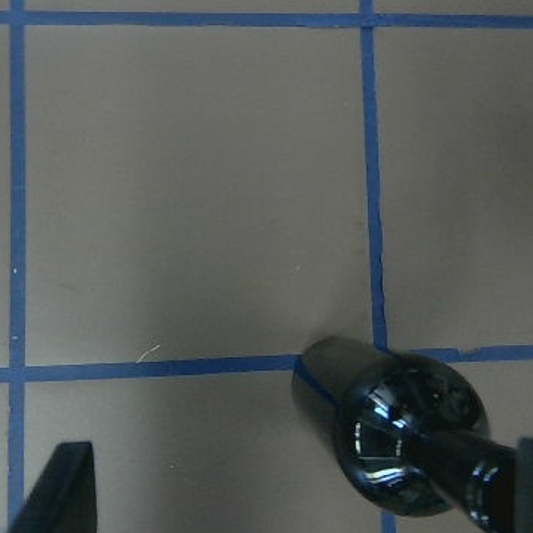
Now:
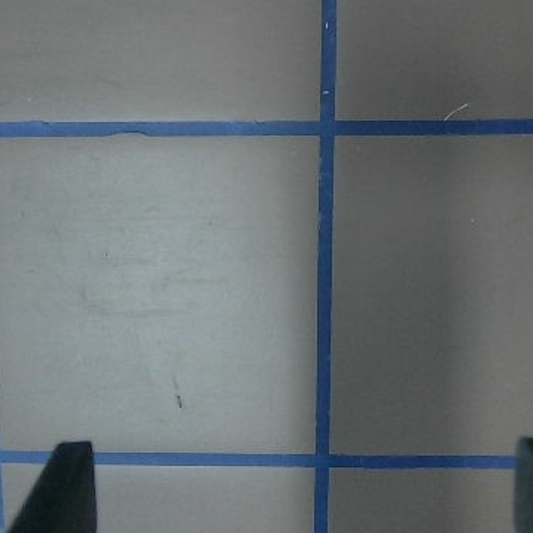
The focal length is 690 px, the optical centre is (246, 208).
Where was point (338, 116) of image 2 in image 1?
[28, 362]
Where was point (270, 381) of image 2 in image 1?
out of view
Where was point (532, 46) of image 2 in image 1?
[219, 287]
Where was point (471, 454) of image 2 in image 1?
out of view
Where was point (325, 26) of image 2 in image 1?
[13, 271]
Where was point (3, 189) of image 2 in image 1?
out of view
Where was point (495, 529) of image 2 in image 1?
out of view
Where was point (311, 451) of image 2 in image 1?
out of view
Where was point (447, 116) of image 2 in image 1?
[140, 358]
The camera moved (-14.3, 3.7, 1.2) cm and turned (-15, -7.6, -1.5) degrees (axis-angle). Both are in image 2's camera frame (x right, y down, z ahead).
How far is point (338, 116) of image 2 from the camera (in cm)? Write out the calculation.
In image 1: (28, 362)
Lens distortion: small
With the camera's turn undone = (28, 362) rotated by (15, 7.6, 1.5) degrees = (128, 172)
Disparity in x = 128 - 338 = -210 px
Pixels from centre = 128 - 246 = -118 px
Depth = (focal length * move right - pixels from centre * move ahead) / disparity = (690 * (-14.3) - (-118) * 1.2) / (-210) = (-9867 - (-141.6)) / (-210) = -9725.4 / (-210) = 46.3 cm
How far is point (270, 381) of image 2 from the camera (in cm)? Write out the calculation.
In image 1: out of view, so can't triangulate
Estimated depth: about 49.2 cm
